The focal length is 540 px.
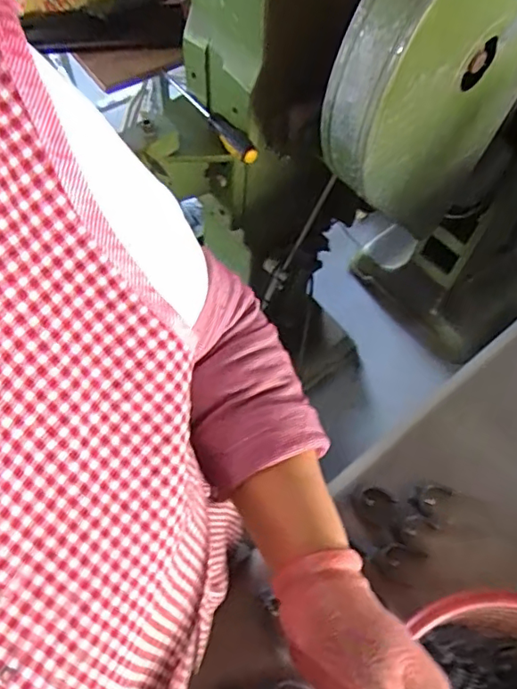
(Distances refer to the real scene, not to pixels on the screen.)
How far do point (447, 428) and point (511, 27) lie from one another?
522 millimetres

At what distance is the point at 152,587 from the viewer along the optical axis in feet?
0.781

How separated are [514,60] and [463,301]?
3.210 feet

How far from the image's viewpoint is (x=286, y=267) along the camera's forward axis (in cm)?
109.4

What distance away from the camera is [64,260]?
0.211 meters

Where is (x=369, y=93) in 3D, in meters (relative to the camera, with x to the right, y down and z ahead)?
(0.123, -0.278, 0.596)

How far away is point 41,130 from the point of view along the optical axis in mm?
200

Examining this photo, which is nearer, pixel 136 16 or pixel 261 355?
pixel 261 355

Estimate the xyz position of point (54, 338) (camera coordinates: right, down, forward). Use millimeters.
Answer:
(-79, -2, 209)

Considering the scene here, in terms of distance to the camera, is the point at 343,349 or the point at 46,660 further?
the point at 343,349

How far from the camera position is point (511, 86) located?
835mm

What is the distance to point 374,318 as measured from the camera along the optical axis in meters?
1.661

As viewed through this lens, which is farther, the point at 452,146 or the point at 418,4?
the point at 452,146

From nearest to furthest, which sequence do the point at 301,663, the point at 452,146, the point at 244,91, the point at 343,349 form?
the point at 301,663 → the point at 244,91 → the point at 452,146 → the point at 343,349

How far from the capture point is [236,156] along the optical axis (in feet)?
2.644

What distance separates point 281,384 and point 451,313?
145.8 centimetres

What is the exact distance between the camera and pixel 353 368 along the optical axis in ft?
5.085

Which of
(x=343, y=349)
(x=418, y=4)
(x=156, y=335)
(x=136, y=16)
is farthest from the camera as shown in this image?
(x=343, y=349)

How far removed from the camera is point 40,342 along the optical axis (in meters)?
0.206

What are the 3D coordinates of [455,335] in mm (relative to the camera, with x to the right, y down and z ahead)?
(563, -27, 1544)

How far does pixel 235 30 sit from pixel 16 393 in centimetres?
67.8

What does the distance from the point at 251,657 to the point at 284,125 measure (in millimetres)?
698

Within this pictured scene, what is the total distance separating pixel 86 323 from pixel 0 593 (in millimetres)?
105
